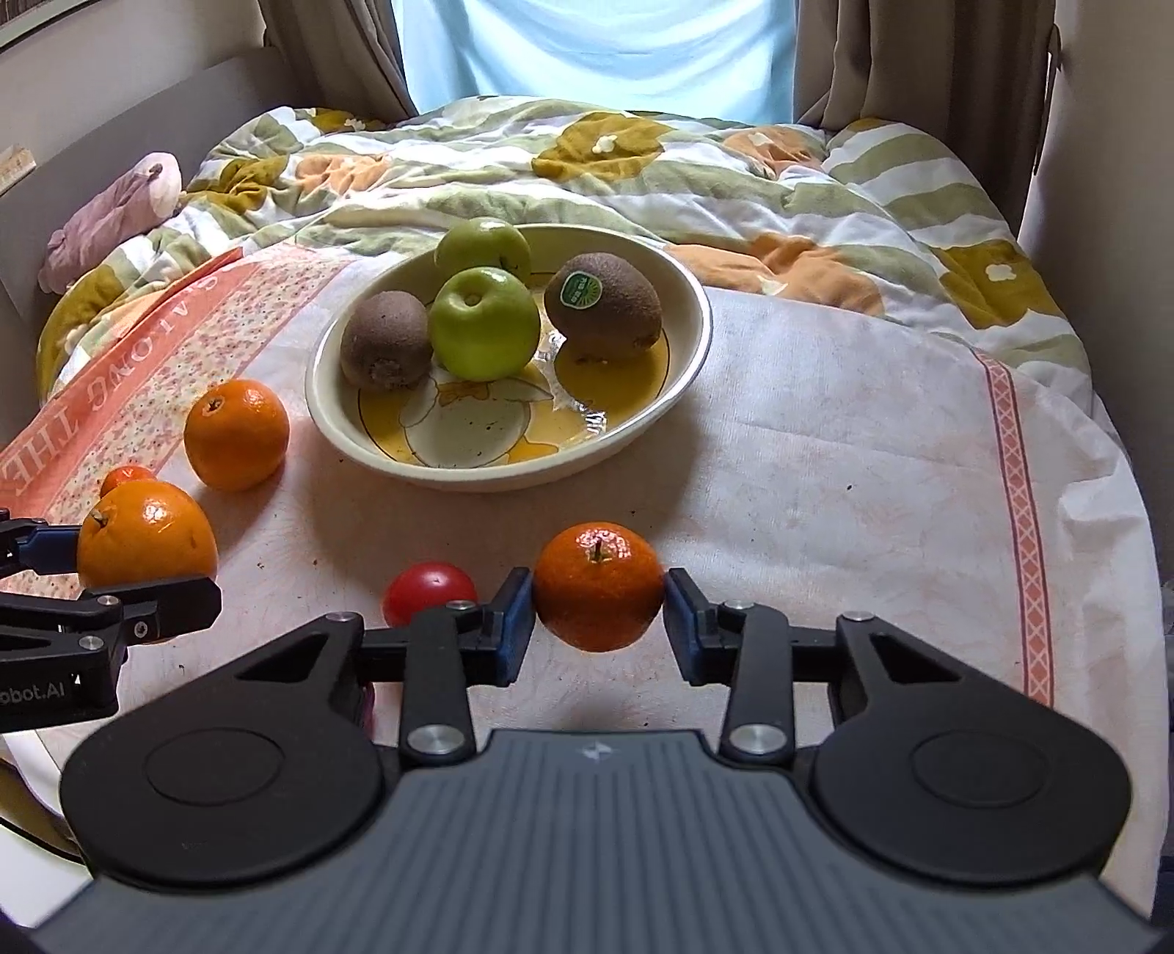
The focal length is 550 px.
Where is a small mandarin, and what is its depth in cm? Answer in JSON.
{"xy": [599, 585], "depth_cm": 12.6}
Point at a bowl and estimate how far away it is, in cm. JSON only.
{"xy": [690, 353], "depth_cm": 23.2}
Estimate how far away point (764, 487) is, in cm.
22.1
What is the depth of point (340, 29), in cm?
109.2
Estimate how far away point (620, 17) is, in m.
1.112
